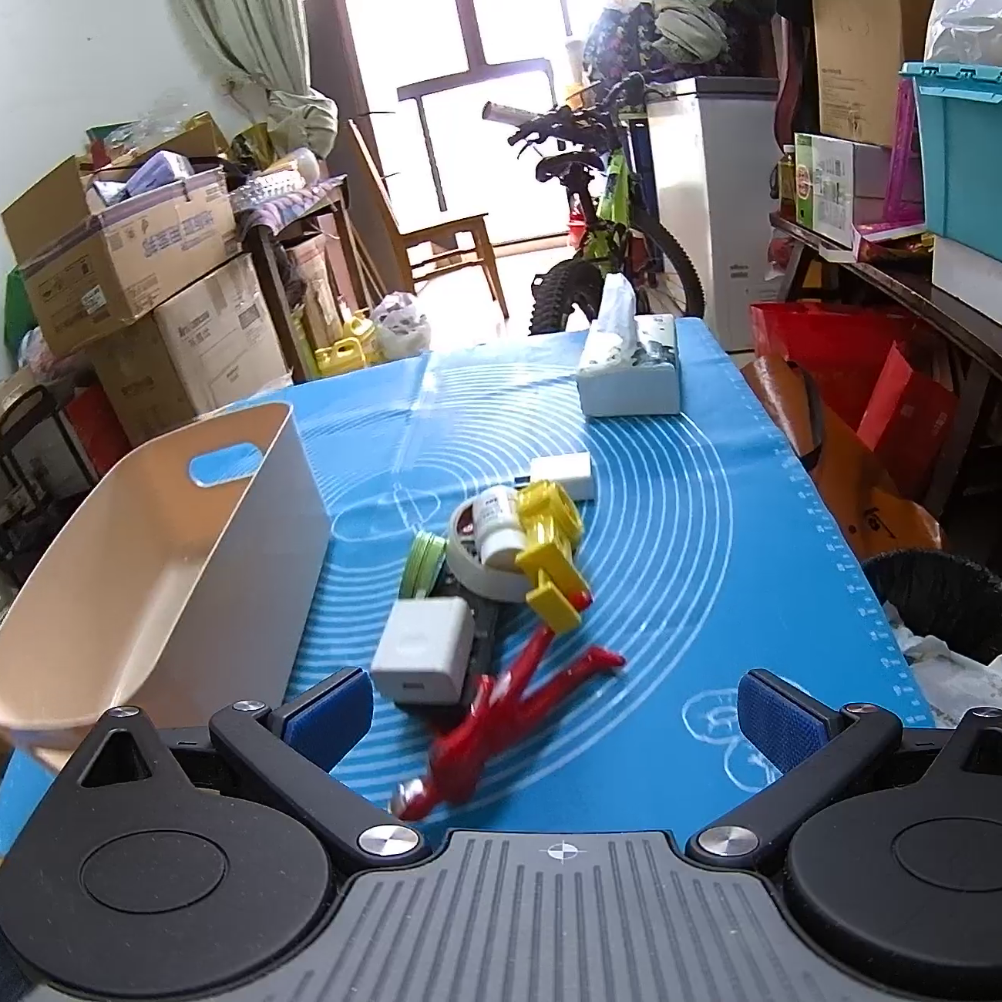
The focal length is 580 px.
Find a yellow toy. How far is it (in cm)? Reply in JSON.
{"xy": [549, 519], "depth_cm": 33.8}
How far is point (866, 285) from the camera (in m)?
1.09
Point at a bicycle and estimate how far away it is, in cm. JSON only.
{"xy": [610, 248], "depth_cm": 105.9}
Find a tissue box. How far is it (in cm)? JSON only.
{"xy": [635, 388], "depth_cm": 50.0}
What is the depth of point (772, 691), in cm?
11.6
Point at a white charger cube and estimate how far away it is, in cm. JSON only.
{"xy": [421, 655], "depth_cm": 27.7}
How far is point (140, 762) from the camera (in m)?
0.07
